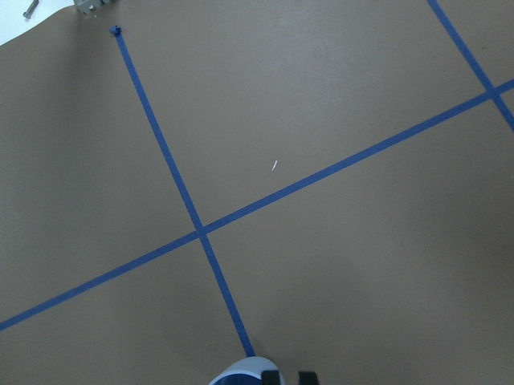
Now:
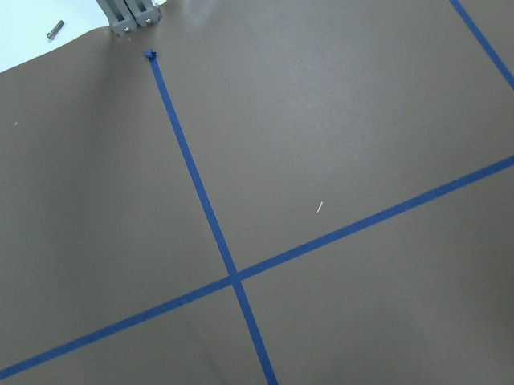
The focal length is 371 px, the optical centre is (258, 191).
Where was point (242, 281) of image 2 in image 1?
[208, 235]
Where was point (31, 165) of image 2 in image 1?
[15, 141]
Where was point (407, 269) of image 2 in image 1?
[353, 216]
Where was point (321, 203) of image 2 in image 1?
[276, 161]
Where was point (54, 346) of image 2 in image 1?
[48, 299]
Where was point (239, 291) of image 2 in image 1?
[205, 244]
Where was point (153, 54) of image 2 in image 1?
[118, 29]
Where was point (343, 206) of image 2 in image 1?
[296, 163]
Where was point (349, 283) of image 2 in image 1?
[302, 231]
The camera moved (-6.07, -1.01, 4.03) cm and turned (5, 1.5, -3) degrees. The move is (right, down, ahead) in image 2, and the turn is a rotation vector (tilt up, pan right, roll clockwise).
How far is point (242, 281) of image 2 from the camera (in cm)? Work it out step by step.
In image 1: (208, 235)
Lens distortion: small
Corrected for the turn = (208, 235) rotated by (-5, -1.5, 3) degrees = (194, 265)
Shift in x = 194 − 242 = -48 px
Pixels from centre = 194 − 258 = -64 px
Depth = (focal length × move right − pixels from centre × move ahead) ÷ shift = (371 × (-6.07) − (-64) × 4.03) ÷ (-48) = (-2251.97 − (-257.92)) ÷ (-48) = -1994.05 ÷ (-48) = 41.5 cm
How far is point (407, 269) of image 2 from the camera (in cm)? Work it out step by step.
In image 1: (353, 216)
Lens distortion: small
Corrected for the turn = (353, 216) rotated by (-5, -1.5, 3) degrees = (341, 253)
Shift in x = 341 − 407 = -66 px
Pixels from centre = 341 − 258 = 83 px
Depth = (focal length × move right − pixels from centre × move ahead) ÷ shift = (371 × (-6.07) − 83 × 4.03) ÷ (-66) = (-2251.97 − 334.49) ÷ (-66) = -2586.46 ÷ (-66) = 39.2 cm
